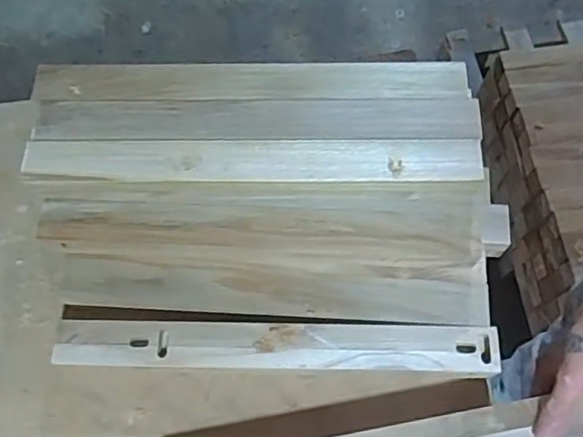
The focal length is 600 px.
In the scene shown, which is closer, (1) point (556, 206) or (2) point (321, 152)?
(2) point (321, 152)

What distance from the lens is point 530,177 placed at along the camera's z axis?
1105 millimetres

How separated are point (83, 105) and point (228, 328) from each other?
280 millimetres

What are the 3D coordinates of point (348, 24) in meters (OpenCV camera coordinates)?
(0.153, -0.525, 1.615)

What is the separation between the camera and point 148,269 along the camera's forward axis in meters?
0.65

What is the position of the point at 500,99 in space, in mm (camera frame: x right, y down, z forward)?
(418, -238, 1191)

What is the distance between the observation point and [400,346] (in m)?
0.60

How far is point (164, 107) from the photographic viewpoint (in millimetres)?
621

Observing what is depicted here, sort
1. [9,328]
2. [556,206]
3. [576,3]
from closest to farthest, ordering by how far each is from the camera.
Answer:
[9,328], [556,206], [576,3]

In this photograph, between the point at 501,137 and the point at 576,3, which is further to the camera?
the point at 576,3

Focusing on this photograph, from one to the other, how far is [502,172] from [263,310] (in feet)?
2.68

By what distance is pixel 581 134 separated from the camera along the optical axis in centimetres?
112.4

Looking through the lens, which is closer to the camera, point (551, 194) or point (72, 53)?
point (551, 194)

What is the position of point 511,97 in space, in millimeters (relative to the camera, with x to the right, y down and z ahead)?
(430, -238, 1167)

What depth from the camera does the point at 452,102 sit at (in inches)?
23.68

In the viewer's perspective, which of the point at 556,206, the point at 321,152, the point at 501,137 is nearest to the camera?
the point at 321,152

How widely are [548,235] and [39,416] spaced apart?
0.88m

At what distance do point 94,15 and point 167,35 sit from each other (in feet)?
0.71

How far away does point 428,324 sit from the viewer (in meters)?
0.61

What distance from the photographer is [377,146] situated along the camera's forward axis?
58.6 centimetres

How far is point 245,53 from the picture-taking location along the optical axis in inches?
64.46

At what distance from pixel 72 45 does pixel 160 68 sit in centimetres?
124.6

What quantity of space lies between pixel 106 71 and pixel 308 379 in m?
0.39
